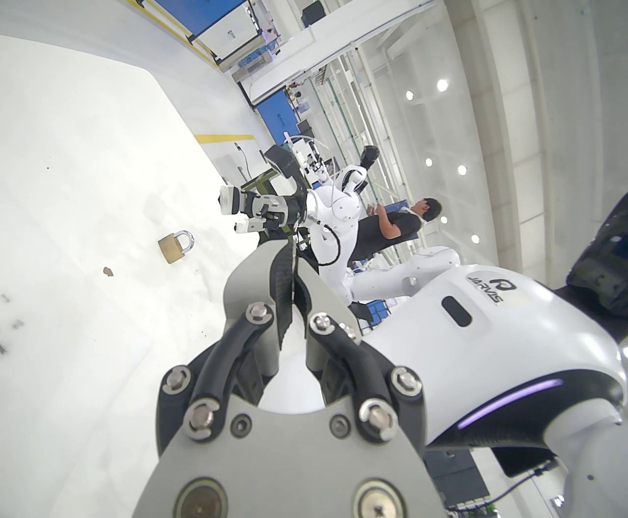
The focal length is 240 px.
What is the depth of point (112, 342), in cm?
26.5
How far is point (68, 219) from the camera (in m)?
0.27
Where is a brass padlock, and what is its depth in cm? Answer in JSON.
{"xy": [170, 247], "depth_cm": 40.1}
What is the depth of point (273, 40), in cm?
425.3
